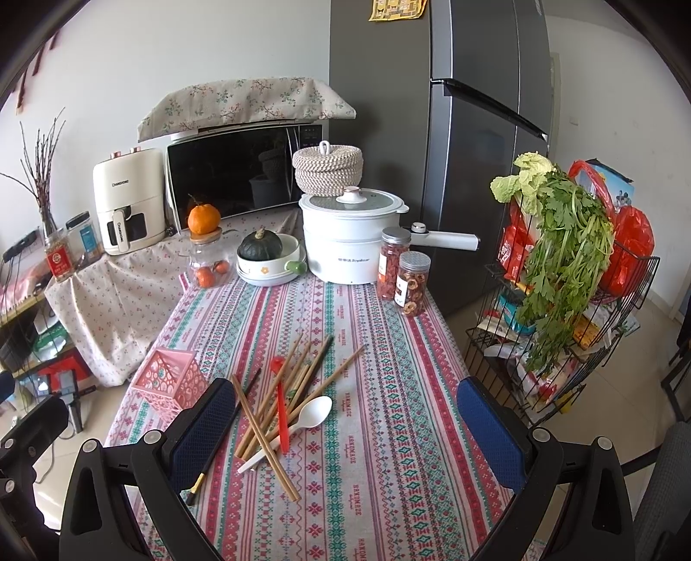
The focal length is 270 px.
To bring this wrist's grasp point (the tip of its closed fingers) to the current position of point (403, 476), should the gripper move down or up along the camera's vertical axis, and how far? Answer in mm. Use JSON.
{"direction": "down", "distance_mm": 168}

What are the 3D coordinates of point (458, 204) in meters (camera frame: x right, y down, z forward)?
(0.310, -0.278, 0.662)

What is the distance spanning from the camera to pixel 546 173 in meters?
0.278

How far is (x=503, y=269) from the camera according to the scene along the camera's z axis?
466mm

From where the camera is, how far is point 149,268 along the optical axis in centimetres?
61.4

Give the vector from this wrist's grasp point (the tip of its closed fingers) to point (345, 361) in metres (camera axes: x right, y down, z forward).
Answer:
(-0.005, 0.055, 0.285)

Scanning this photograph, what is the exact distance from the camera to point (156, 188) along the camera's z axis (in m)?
0.561

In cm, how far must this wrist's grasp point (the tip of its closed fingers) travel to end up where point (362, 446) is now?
22.6

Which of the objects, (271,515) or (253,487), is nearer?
(271,515)

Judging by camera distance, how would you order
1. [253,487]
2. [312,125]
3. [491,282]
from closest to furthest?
[253,487]
[312,125]
[491,282]

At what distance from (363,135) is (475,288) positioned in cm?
71.5

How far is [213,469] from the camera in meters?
0.259

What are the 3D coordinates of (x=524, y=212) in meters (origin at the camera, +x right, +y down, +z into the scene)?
(0.304, -0.156, 0.364)

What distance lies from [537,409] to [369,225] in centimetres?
50.4

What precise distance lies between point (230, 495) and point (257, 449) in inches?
2.89

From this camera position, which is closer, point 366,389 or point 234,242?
point 366,389

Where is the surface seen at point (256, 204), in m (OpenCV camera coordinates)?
(-0.259, -0.281, 0.690)

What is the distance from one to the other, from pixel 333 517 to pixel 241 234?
0.664m

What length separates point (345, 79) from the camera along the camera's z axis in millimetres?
711

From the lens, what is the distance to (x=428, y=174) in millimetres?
625

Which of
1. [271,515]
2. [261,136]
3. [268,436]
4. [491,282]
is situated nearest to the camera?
[271,515]

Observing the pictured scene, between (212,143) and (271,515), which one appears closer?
(271,515)

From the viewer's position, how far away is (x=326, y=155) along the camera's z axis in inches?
20.92

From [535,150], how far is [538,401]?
39.90 inches

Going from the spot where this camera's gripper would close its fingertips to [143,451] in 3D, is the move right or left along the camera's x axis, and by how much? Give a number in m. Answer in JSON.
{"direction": "left", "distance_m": 0.063}

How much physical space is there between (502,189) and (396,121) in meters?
0.456

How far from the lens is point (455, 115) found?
492 mm
